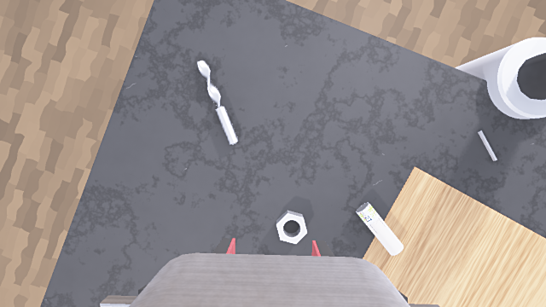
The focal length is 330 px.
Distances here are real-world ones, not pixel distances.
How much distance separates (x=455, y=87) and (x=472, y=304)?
0.858ft

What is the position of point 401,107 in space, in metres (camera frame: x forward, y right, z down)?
(0.386, 0.152, -0.054)

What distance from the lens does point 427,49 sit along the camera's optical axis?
130.0 centimetres

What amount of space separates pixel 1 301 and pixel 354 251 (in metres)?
1.63

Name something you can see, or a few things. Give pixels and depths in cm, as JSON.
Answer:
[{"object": "nut", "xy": [294, 235], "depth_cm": 38.0}, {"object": "battery", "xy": [380, 228], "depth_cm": 37.3}]

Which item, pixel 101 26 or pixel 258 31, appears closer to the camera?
pixel 258 31

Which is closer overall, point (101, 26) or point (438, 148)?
point (438, 148)

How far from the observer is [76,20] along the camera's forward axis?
1299 millimetres

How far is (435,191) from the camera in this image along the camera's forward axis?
38.9 centimetres

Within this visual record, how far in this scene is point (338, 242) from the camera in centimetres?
39.3

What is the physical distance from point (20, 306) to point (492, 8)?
7.421ft

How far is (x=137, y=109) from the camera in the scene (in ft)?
1.27

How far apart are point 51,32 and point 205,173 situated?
1.31 metres

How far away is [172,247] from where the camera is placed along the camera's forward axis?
1.291ft

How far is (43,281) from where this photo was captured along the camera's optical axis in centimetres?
134.3

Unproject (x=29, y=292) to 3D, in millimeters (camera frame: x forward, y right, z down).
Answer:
(1345, -1005, 572)

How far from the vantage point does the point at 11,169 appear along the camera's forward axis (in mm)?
1324

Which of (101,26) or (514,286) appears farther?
(101,26)
